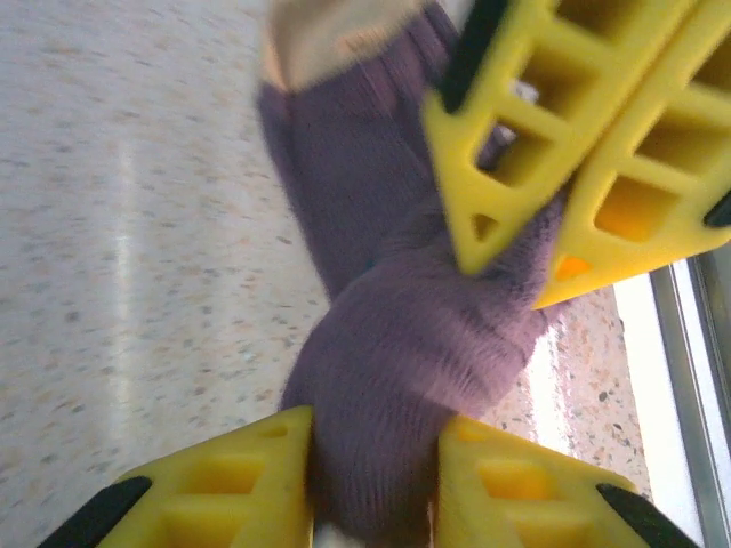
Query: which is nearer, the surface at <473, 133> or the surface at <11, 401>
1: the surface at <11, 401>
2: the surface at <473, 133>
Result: 2
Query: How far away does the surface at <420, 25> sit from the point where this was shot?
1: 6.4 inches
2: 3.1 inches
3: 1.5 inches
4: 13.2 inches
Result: 1
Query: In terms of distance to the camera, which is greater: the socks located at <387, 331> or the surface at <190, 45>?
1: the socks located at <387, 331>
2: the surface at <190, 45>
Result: 2
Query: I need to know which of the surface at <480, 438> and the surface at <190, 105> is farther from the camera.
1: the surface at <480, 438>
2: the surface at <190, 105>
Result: 2
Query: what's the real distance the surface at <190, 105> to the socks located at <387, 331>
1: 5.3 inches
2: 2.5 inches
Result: 1
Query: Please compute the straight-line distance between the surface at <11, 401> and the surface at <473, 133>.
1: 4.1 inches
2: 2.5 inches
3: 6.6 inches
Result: 3
